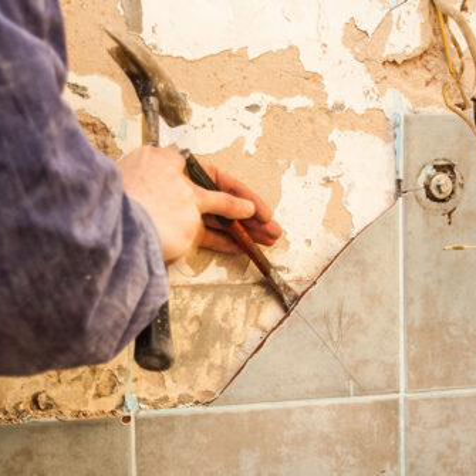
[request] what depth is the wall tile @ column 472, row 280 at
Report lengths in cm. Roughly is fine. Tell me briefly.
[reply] From the lens, the wall tile @ column 472, row 280 is about 66 cm away.
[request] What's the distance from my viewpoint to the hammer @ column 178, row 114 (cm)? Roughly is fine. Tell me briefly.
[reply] Looking through the camera, the hammer @ column 178, row 114 is about 57 cm away.
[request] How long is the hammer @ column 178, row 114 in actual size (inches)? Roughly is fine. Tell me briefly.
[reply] At its longest, the hammer @ column 178, row 114 measures roughly 11 in.
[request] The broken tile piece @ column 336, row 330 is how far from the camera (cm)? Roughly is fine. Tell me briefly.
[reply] In camera coordinates, the broken tile piece @ column 336, row 330 has a depth of 63 cm.
